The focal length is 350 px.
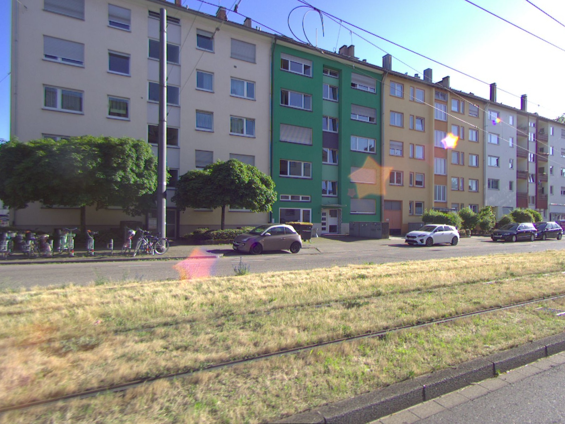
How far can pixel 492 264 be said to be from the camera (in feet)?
32.2

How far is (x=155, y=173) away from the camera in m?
18.7

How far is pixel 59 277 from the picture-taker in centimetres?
935

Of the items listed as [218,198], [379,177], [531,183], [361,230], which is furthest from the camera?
[531,183]

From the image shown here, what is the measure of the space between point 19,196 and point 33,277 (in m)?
8.68

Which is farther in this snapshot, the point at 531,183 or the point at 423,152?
the point at 531,183

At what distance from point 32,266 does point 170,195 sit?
13135 mm

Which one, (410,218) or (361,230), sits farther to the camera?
(410,218)

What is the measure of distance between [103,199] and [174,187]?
4.34 meters

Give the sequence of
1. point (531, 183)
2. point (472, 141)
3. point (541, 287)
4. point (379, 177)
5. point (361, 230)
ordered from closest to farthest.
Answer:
point (541, 287), point (361, 230), point (379, 177), point (472, 141), point (531, 183)

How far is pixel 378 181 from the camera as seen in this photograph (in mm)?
33467

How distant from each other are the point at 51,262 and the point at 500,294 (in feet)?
47.1

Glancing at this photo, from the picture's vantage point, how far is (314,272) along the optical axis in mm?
8349

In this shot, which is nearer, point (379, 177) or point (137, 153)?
point (137, 153)

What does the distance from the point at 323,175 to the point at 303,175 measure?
2355mm

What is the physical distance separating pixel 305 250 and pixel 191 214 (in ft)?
33.8

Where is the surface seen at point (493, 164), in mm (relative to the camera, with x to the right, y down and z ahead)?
(26519, -5735, 42265)

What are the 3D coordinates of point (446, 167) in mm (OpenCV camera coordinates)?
(18110, -4704, 37535)

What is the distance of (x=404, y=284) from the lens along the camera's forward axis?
681cm

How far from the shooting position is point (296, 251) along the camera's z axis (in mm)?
18443

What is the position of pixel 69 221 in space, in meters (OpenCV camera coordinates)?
(-12.88, 0.52, 21.86)

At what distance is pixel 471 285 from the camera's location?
265 inches

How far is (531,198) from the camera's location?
4683 cm
